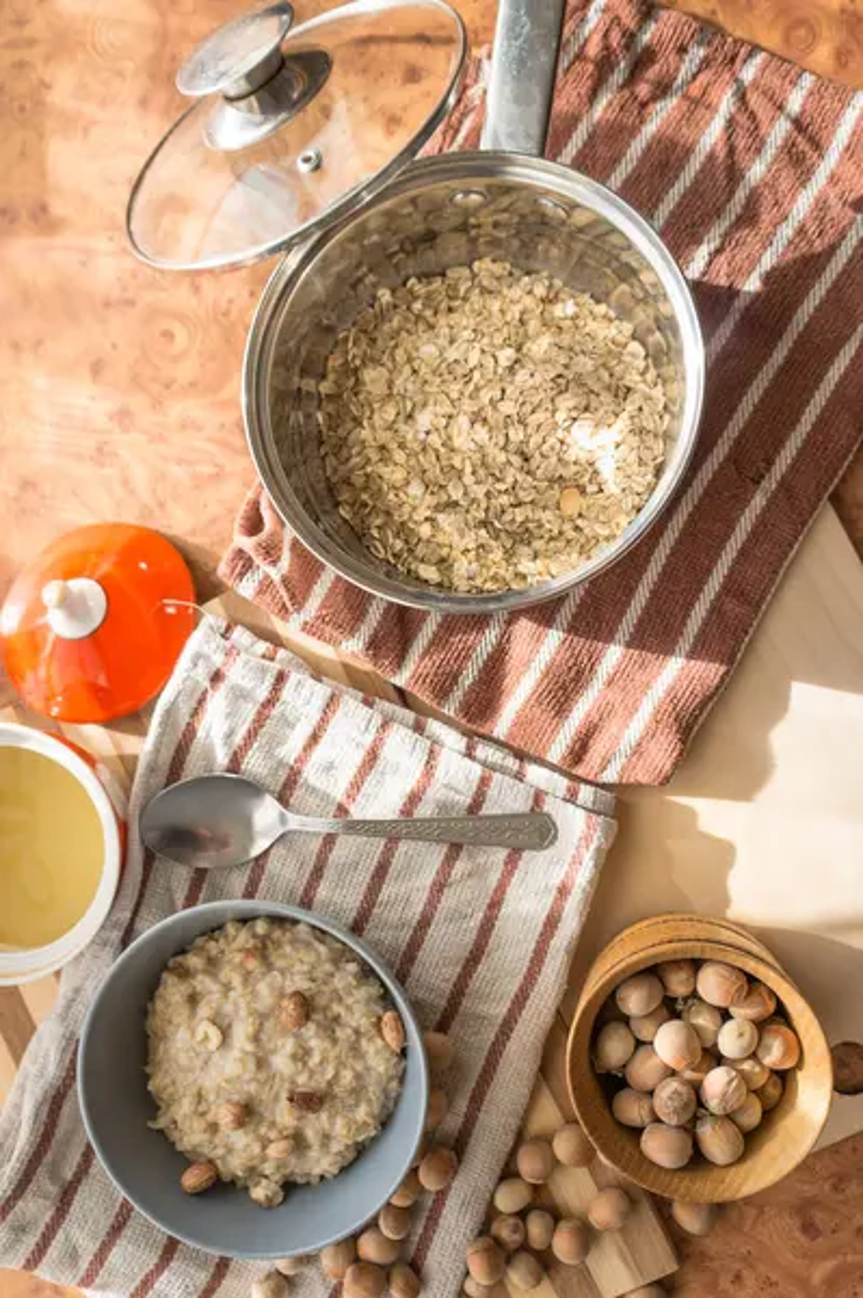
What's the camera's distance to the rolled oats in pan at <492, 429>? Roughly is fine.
91 cm.

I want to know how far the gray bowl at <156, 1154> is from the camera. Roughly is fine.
90 cm.

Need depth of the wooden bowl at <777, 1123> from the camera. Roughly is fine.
88 cm.

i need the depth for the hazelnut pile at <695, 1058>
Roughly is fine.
88 cm.

